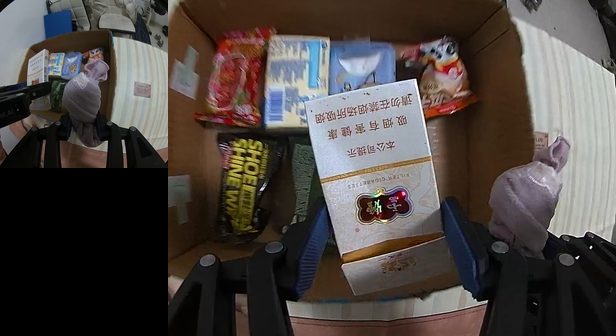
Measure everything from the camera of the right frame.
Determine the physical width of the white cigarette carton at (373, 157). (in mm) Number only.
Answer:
51
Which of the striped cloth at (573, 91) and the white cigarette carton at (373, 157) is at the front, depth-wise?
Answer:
white cigarette carton
